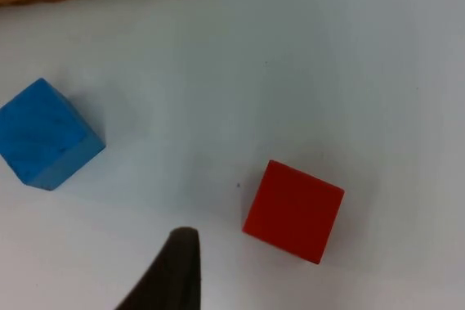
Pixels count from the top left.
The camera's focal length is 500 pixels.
width of the red cube @ 293,211 (cm)? A rough figure will do. Answer: 5
Distance between the blue cube @ 42,133 and the red cube @ 293,211 please
Answer in cm. A rough figure will do. Answer: 16
